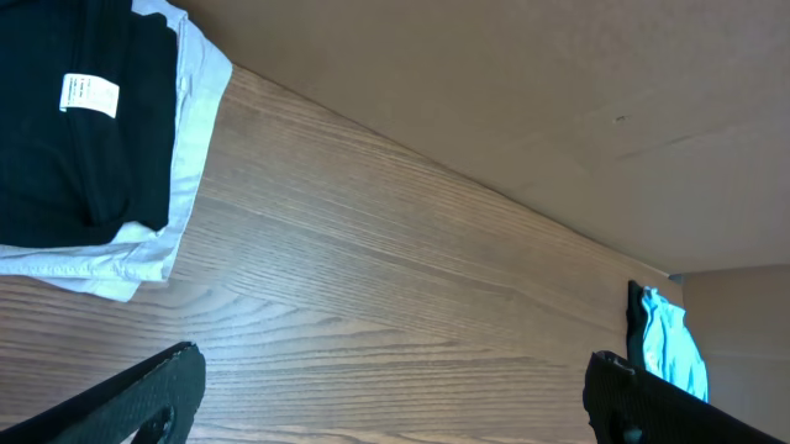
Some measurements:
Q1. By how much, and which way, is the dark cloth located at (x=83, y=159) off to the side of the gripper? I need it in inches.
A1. left by 8.4

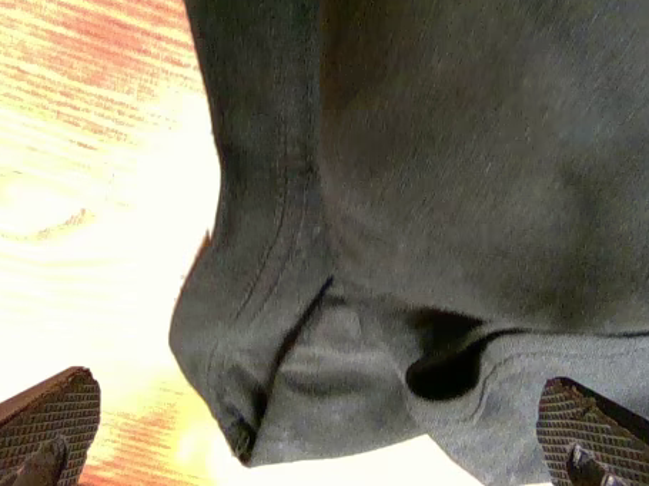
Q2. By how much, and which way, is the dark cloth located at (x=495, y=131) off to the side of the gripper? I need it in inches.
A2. right by 1.8

